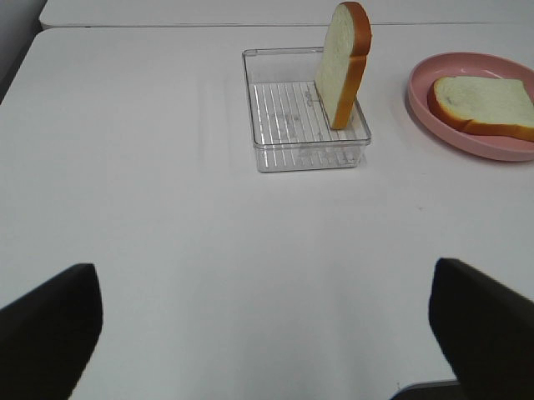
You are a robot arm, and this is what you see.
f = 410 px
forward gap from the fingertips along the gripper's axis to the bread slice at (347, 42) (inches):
15
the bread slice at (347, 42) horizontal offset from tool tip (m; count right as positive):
+0.10
